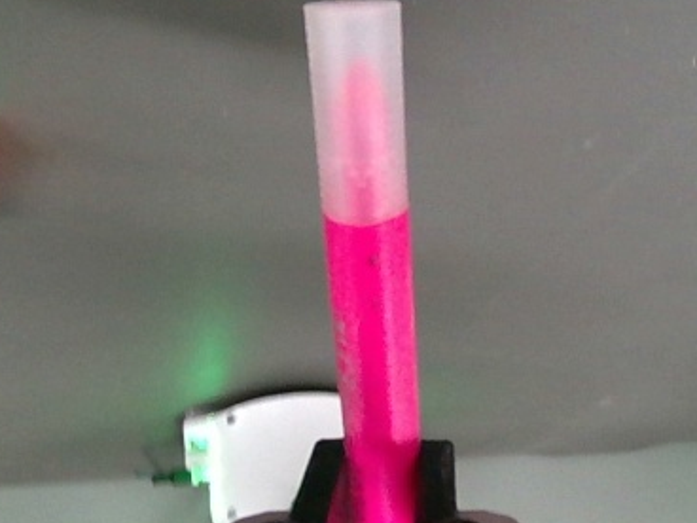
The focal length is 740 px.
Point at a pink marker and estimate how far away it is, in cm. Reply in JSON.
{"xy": [353, 35], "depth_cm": 12.1}
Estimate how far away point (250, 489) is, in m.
0.597
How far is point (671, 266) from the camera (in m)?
0.577
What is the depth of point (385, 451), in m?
0.150
